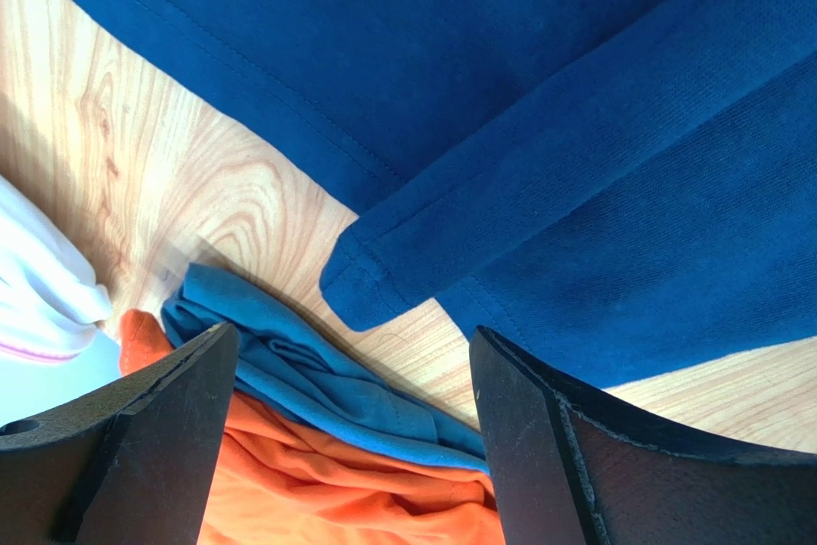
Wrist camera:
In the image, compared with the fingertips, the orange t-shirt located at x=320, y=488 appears lower.
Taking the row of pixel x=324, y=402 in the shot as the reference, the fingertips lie above it.
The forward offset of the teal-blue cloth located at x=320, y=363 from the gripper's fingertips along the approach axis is 4 centimetres.
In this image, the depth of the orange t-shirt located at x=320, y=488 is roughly 23 centimetres.
